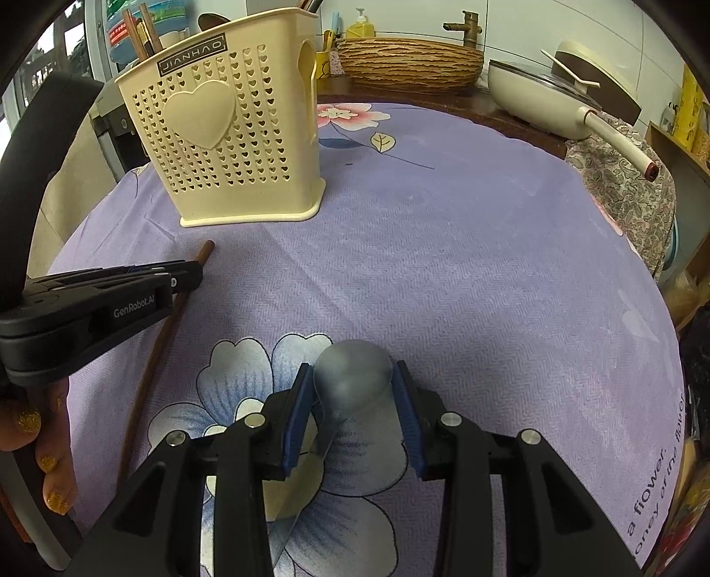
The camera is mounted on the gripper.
viewer distance to the holder @ x=221, y=129 (millimeters)	133
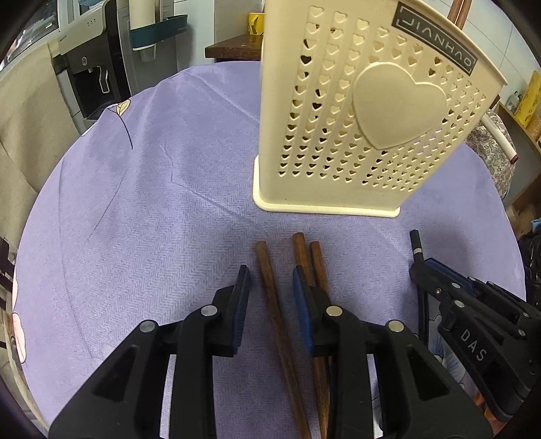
viewer distance to the spot at x=441, y=207 (millimeters)	175
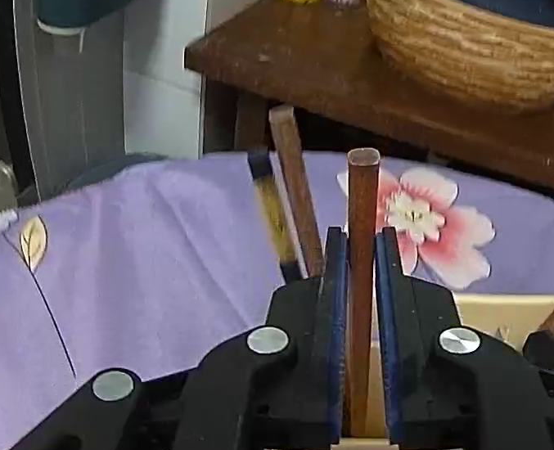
viewer distance to the spot at x=166, y=256 (millimeters)	392
